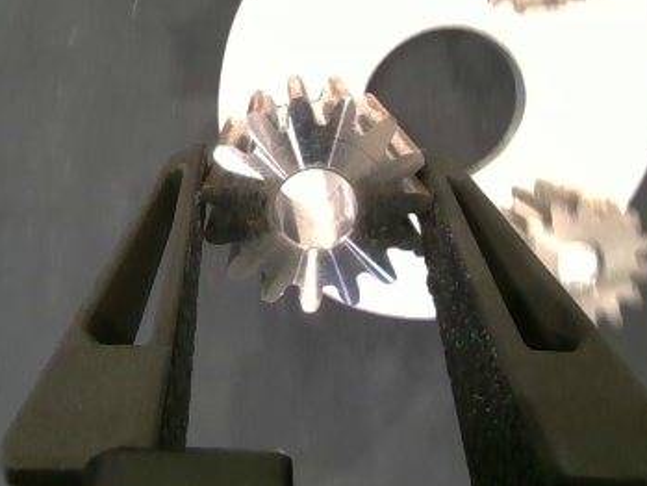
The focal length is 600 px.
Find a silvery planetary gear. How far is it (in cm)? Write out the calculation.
Position in the image: (586, 238)
Edges: (542, 182), (640, 298)
Size in the image = √((640 - 542)² + (298 - 182)²) = 152 px
Actual size ≈ 4.3 cm
Depth = focal length × actual size / size in the image = 600 × 4.3 / 152 = 17.0 cm
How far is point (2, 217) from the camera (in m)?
0.199
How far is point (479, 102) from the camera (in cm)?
19.2
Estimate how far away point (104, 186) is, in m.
0.197
